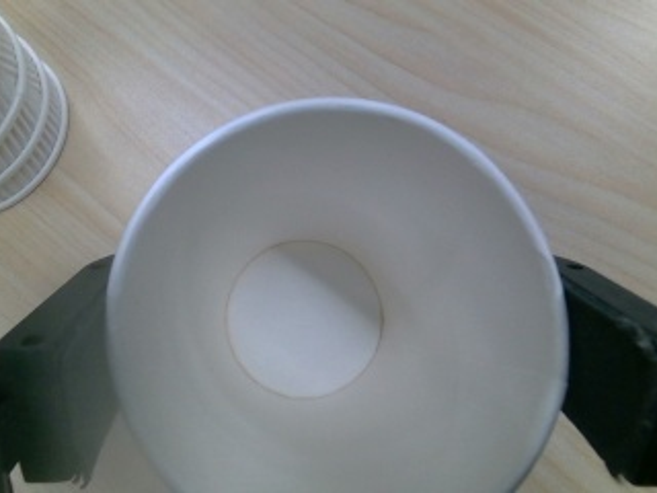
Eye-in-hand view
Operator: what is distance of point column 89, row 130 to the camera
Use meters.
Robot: 0.176 m.
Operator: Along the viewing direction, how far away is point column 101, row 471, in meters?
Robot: 0.149 m.
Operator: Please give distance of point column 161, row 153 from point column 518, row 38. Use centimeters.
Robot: 15.9 cm.
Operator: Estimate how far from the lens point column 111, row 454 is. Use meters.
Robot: 0.151 m.
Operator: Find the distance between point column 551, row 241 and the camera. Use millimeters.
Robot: 179 mm.
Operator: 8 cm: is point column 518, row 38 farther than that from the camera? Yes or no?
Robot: Yes.
